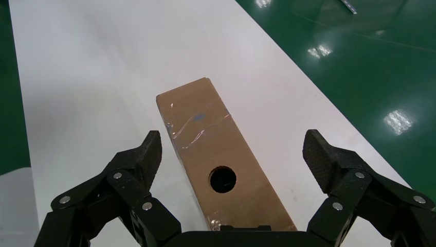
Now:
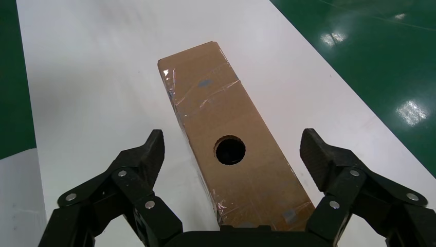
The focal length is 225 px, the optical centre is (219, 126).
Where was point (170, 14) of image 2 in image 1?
[163, 37]
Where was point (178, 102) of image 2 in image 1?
[176, 135]
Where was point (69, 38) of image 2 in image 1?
[64, 61]
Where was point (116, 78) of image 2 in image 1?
[111, 100]
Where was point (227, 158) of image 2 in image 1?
[220, 187]
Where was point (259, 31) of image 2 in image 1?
[248, 53]
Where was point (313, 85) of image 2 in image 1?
[300, 104]
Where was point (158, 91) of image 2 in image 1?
[152, 112]
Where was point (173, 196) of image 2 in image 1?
hidden
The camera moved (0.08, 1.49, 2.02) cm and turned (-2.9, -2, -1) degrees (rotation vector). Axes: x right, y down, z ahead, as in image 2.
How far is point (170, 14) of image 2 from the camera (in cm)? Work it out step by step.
Match in image 1: (163, 37)
Lens distortion: small
Without the rotation = (163, 37) rotated by (2.9, 2, 1) degrees = (172, 23)
Disparity in y = 23 - 14 = 9 px, too small to triangulate
Depth ≈ 54.4 cm
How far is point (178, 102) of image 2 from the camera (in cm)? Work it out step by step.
Match in image 1: (176, 135)
Lens distortion: small
Without the rotation = (176, 135) rotated by (2.9, 2, 1) degrees = (184, 123)
Disparity in y = 123 - 102 = 21 px
Pixels from centre = 123 - 126 = -3 px
Depth = (focal length × move down - pixels from centre × move ahead) / disparity = (225 × 1.49 - (-3) × 2.02) / 21 = (335.25 - (-6.06)) / 21 = 341.31 / 21 = 16.3 cm
